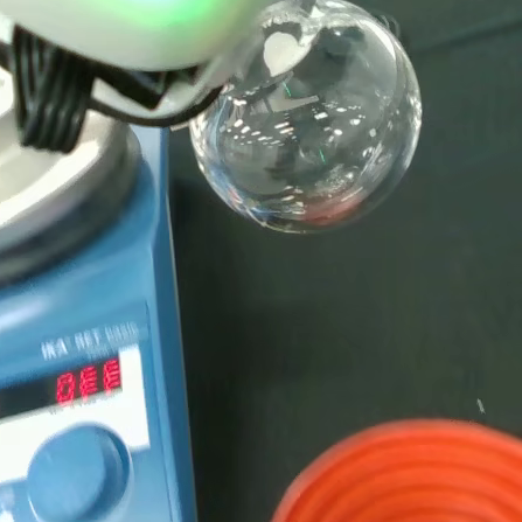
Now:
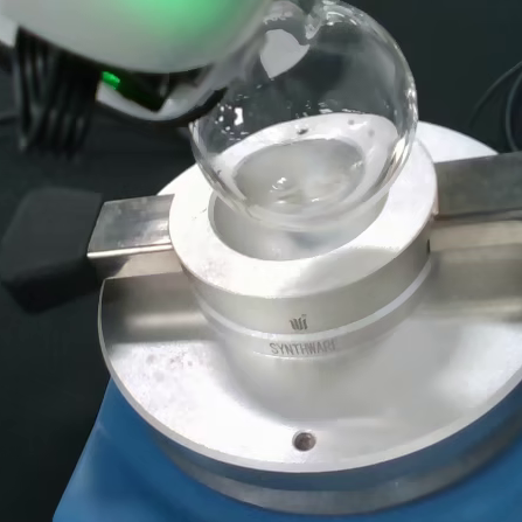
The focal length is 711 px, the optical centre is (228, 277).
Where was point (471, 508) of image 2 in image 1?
[84, 255]
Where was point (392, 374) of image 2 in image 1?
[19, 183]
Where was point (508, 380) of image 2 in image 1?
[78, 169]
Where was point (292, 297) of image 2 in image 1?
out of view
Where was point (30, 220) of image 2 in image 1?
out of view
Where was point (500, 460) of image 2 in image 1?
[102, 231]
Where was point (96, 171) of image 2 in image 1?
out of view
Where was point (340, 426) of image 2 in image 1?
out of view
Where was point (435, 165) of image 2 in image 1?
hidden
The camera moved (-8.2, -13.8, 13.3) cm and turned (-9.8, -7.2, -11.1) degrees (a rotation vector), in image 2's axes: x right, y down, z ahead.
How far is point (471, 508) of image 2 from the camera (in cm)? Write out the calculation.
Same point in image 1: (84, 255)
Lens distortion: small
Without the rotation = (84, 255) rotated by (9.8, 7.2, 11.1) degrees = (191, 114)
Shift in y = 114 − 508 = -394 px
Pixels from centre = 114 − 277 = -163 px
Depth = (focal length × move down − pixels from centre × move ahead) ÷ shift = (711 × (-13.8) − (-163) × 13.3) ÷ (-394) = (-9811.8 − (-2167.9)) ÷ (-394) = -7643.9 ÷ (-394) = 19.4 cm
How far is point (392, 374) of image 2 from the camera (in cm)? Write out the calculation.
Same point in image 1: (19, 183)
Lens distortion: small
Without the rotation = (19, 183) rotated by (9.8, 7.2, 11.1) degrees = (140, 29)
Shift in y = 29 − 374 = -345 px
Pixels from centre = 29 − 277 = -248 px
Depth = (focal length × move down − pixels from centre × move ahead) ÷ shift = (711 × (-13.8) − (-248) × 13.3) ÷ (-345) = (-9811.8 − (-3298.4)) ÷ (-345) = -6513.4 ÷ (-345) = 18.9 cm
